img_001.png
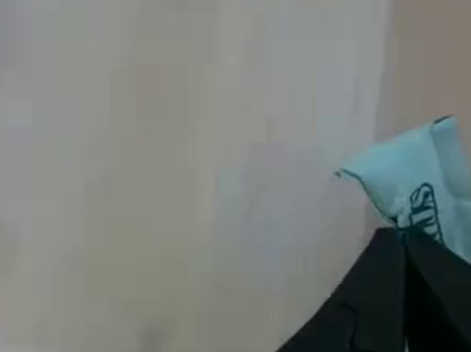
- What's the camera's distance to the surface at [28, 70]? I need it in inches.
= 6.6
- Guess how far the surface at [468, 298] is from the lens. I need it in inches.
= 2.7
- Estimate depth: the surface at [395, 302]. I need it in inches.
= 2.8
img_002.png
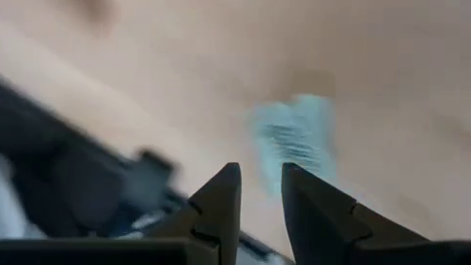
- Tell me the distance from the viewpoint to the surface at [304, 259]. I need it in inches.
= 3.3
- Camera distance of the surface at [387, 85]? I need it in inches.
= 4.7
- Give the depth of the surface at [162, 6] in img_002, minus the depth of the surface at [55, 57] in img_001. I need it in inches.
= -1.3
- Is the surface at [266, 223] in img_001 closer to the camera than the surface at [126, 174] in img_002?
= Yes
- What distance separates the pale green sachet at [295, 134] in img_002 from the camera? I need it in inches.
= 5.8
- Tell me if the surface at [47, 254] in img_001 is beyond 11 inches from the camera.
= No
